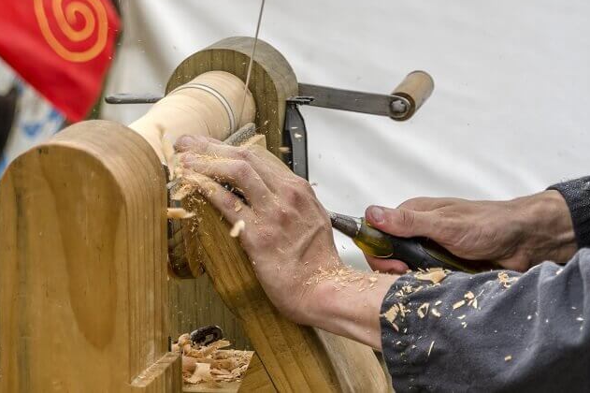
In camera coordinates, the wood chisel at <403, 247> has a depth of 1.052 m.
